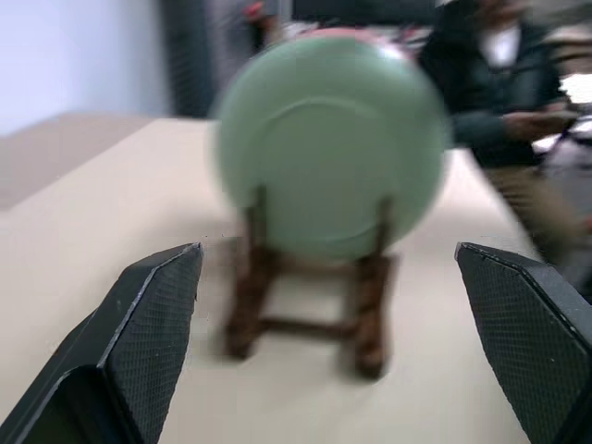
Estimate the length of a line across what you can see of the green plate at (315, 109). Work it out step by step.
Real size: about 15.6 cm
Edges: (283, 43), (375, 232)
Size in pixels = sqrt((375 - 283)^2 + (232 - 43)^2) = 210 px
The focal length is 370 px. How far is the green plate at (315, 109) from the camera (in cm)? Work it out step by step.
Distance = focal length * real size / size in pixels = 370 * 15.6 / 210 = 27.5 cm
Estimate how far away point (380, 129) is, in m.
0.254
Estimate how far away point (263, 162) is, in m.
0.279
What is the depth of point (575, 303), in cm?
6.7
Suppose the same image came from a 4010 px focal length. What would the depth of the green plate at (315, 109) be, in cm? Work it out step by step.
Distance = focal length * real size / size in pixels = 4010 * 15.6 / 210 = 297.9 cm
